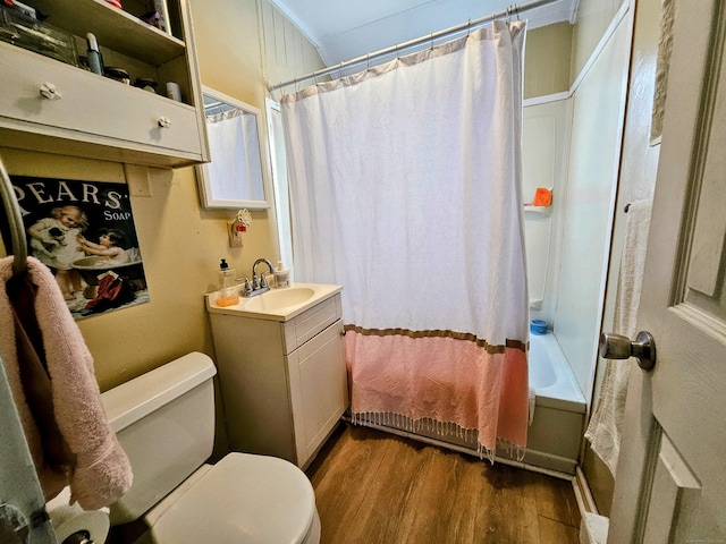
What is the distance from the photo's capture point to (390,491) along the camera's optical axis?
4.36ft

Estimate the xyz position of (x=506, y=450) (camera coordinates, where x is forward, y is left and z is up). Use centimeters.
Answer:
(144, -73, -91)

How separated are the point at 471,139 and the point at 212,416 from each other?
1.51 metres

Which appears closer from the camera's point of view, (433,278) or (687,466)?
(687,466)

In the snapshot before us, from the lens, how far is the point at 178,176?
1.18 meters

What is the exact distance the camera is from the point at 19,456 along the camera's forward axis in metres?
0.28

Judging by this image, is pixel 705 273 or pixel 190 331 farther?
pixel 190 331

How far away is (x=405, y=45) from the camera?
1.32 metres

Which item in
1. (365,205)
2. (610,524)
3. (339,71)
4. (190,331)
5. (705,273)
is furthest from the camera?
(339,71)

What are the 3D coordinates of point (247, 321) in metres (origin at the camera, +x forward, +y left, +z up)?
(1.22, 0.50, -0.21)

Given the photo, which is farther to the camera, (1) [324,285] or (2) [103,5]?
(1) [324,285]

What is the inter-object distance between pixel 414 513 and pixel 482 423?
1.60 ft

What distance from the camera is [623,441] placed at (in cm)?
58

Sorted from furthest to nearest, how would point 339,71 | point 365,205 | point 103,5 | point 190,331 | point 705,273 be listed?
1. point 339,71
2. point 365,205
3. point 190,331
4. point 103,5
5. point 705,273

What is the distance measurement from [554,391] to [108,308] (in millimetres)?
1903

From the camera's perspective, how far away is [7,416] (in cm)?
26

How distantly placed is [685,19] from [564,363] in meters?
1.68

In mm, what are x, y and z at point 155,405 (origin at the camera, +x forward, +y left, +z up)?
(869, 634, -408)

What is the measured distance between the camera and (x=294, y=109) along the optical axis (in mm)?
1555

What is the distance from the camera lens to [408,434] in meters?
1.64

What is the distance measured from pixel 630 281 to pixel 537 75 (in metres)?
1.69

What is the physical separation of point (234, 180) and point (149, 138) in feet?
1.84

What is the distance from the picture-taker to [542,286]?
2076 millimetres
